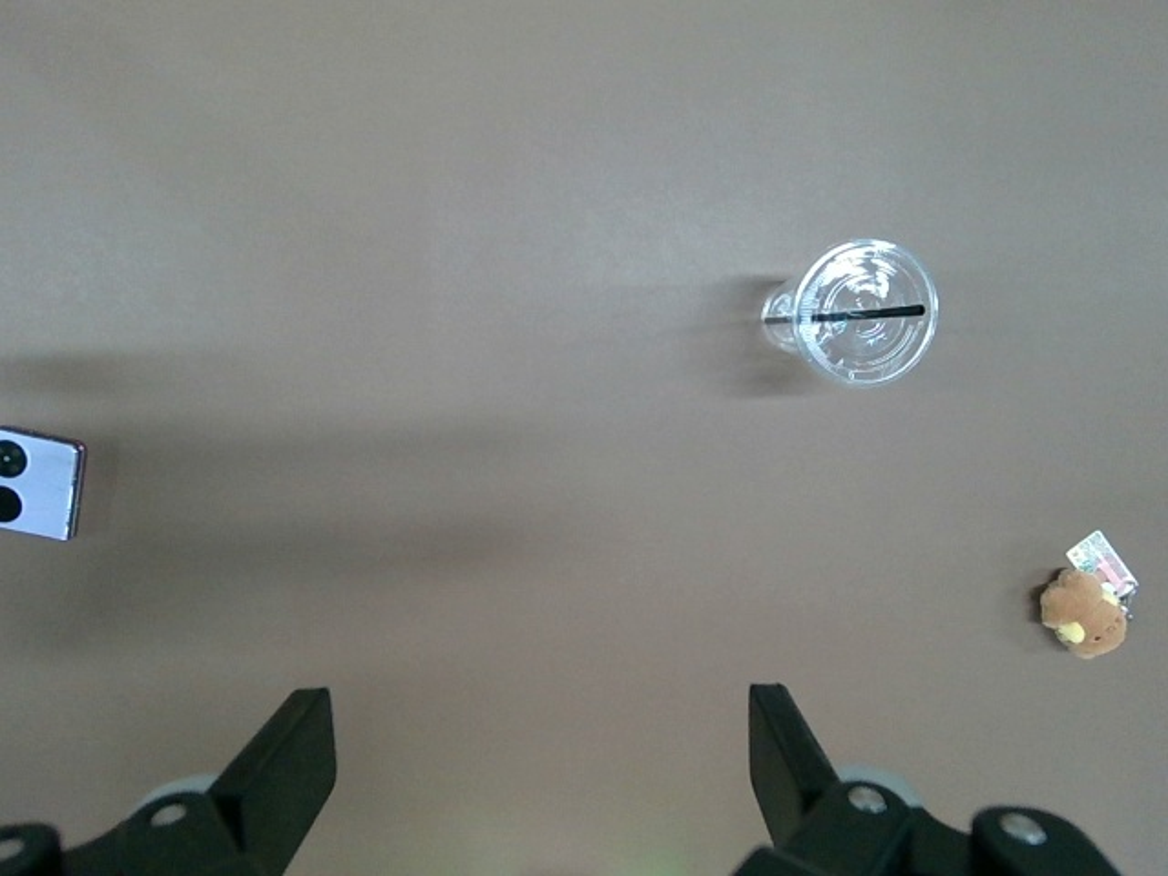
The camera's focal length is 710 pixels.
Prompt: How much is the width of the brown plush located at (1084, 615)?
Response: 75 millimetres wide.

